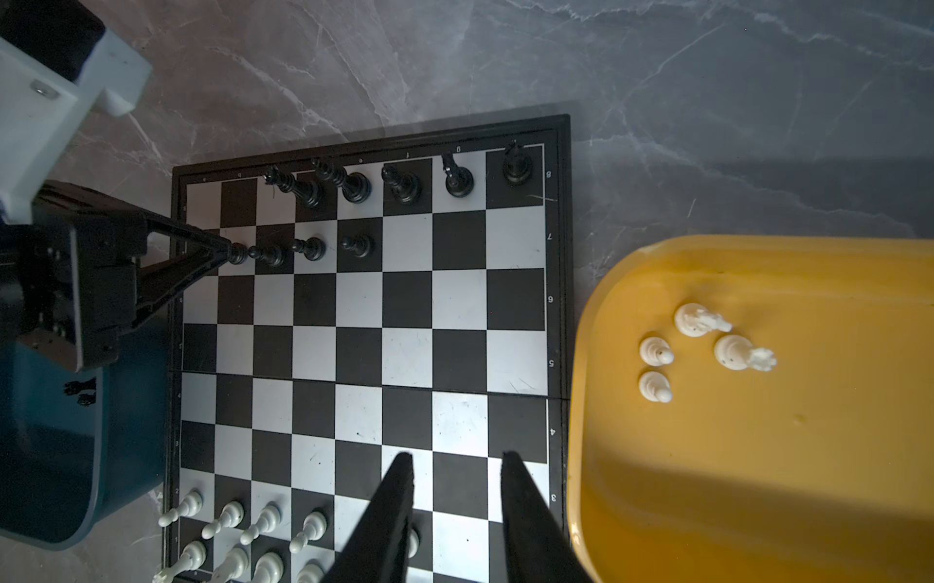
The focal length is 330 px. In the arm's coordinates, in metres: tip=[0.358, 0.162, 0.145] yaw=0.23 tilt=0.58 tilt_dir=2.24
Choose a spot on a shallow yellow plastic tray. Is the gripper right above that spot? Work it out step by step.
Shallow yellow plastic tray: at (770, 478)
Spot straight below the gripper: (502, 380)
Gap right in the image ≈ 0.144 m
Gap up in the image ≈ -0.047 m
Image right, in the arm's axes = (cos(yaw), sin(yaw)) = (cos(0.23), sin(0.23)) = (0.974, 0.228)
Image up, in the arm's axes = (-sin(yaw), cos(yaw)) = (-0.228, 0.974)
Move = gap right × image right + gap up × image up = 0.144 × (0.974, 0.228) + (-0.047) × (-0.228, 0.974) = (0.151, -0.013) m
New position = tip + move = (0.358, 0.162) + (0.151, -0.013) = (0.509, 0.149) m
Distance to move = √(0.151² + (-0.013)²) = 0.152 m
Lined up (within 0.02 m)? 0.152 ≥ 0.02, so no
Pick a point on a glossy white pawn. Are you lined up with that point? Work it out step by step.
Glossy white pawn: at (316, 523)
Spot straight below the gripper: (502, 380)
Gap right in the image ≈ -0.126 m
Gap up in the image ≈ -0.096 m
Image right, in the arm's axes = (cos(yaw), sin(yaw)) = (cos(0.23), sin(0.23)) = (0.974, 0.228)
Image up, in the arm's axes = (-sin(yaw), cos(yaw)) = (-0.228, 0.974)
Move = gap right × image right + gap up × image up = -0.126 × (0.974, 0.228) + (-0.096) × (-0.228, 0.974) = (-0.101, -0.122) m
New position = tip + move = (0.358, 0.162) + (-0.101, -0.122) = (0.257, 0.040) m
Distance to move = √((-0.101)² + (-0.122)²) = 0.158 m
Lined up (within 0.02 m)? 0.158 ≥ 0.02, so no
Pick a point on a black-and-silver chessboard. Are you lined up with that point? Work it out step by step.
Black-and-silver chessboard: at (342, 361)
Spot straight below the gripper: (502, 380)
Gap right in the image ≈ -0.110 m
Gap up in the image ≈ 0.007 m
Image right, in the arm's axes = (cos(yaw), sin(yaw)) = (cos(0.23), sin(0.23)) = (0.974, 0.228)
Image up, in the arm's axes = (-sin(yaw), cos(yaw)) = (-0.228, 0.974)
Move = gap right × image right + gap up × image up = -0.110 × (0.974, 0.228) + 0.007 × (-0.228, 0.974) = (-0.109, -0.018) m
New position = tip + move = (0.358, 0.162) + (-0.109, -0.018) = (0.249, 0.144) m
Distance to move = √((-0.109)² + (-0.018)²) = 0.110 m
Lined up (within 0.02 m)? 0.110 ≥ 0.02, so no
